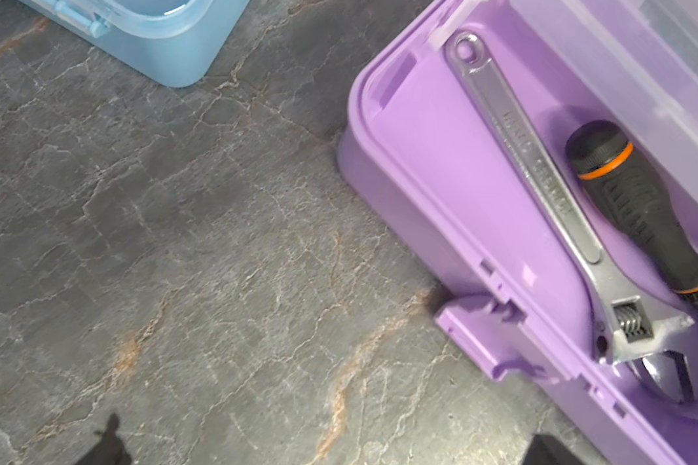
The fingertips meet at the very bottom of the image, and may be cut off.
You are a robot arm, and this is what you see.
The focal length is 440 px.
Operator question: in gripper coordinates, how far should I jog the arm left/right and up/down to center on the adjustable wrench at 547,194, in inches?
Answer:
The alignment correction needed for the adjustable wrench at 547,194 in the end effector's frame is 5.6 in to the right and 0.9 in down.
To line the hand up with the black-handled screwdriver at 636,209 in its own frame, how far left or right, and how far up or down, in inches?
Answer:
Go 7.2 in to the right and 1.0 in down.
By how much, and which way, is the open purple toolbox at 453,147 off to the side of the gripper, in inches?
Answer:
My estimate is 3.3 in to the right.
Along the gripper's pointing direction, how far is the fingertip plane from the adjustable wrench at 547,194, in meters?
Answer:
Approx. 0.183 m.
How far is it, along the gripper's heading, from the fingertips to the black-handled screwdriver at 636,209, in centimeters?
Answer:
16.5 cm.
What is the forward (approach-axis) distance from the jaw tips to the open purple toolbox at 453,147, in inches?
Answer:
Still 7.8 in.
